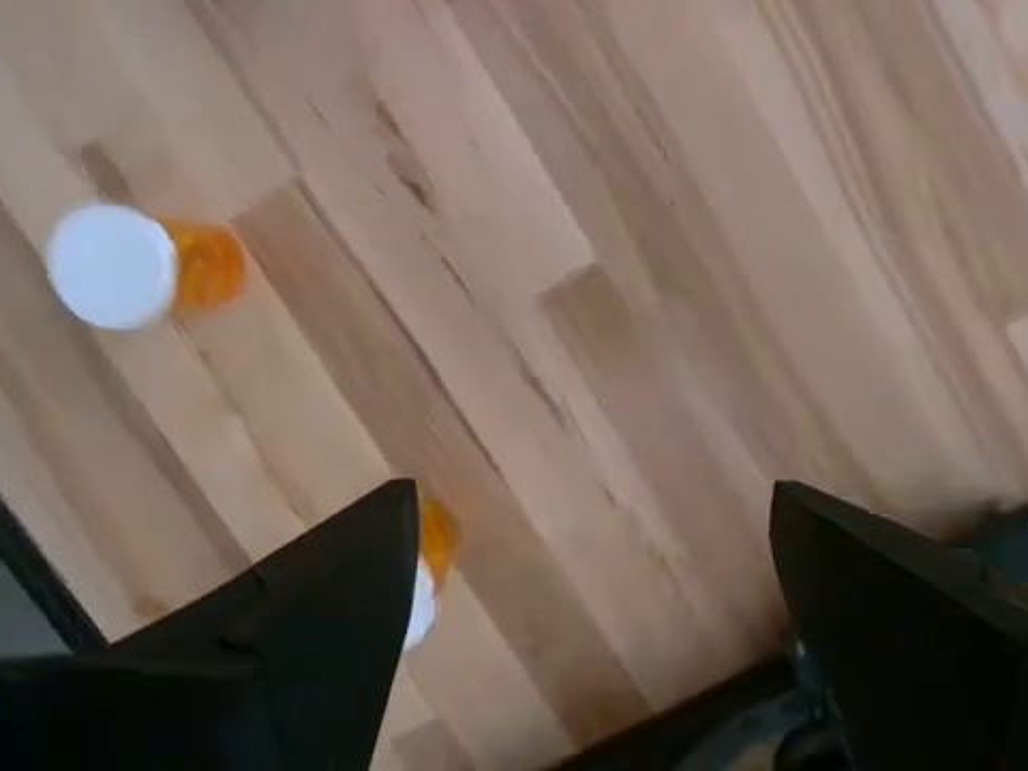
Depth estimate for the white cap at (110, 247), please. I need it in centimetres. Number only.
25.3

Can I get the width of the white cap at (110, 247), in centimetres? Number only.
4.8

